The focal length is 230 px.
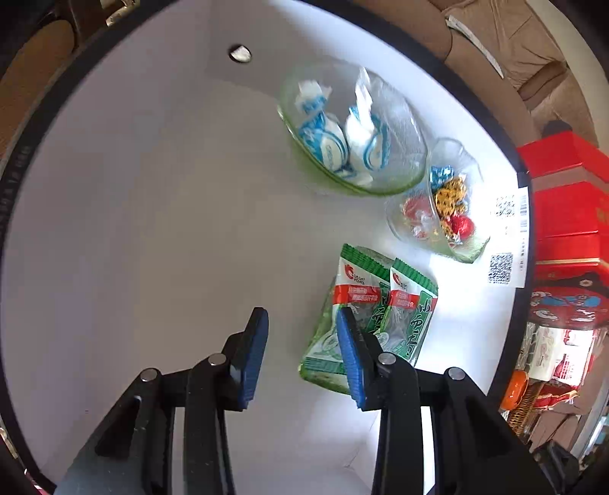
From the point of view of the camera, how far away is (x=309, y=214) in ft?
0.510

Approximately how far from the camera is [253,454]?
131 mm

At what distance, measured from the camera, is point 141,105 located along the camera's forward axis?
10.8cm

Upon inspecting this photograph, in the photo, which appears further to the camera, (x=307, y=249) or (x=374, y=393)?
(x=307, y=249)

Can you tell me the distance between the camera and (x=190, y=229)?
0.429 feet

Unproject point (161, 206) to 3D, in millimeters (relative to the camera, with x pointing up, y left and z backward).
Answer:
(31, 89, -125)

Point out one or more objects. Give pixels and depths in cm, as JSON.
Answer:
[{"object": "white tray", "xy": [152, 190], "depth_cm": 12.3}]

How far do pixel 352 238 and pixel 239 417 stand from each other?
0.153 metres

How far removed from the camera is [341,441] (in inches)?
6.09

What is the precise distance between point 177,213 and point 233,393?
11.0cm

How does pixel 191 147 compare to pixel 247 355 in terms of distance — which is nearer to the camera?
pixel 247 355

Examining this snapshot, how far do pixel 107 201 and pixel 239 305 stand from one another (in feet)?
0.373

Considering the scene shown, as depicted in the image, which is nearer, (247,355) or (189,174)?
(247,355)

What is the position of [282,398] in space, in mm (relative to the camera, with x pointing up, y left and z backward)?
(-99, 15, -142)

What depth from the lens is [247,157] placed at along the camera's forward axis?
0.144 m

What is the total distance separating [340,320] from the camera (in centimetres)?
10.8

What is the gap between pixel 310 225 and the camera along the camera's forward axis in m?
0.155
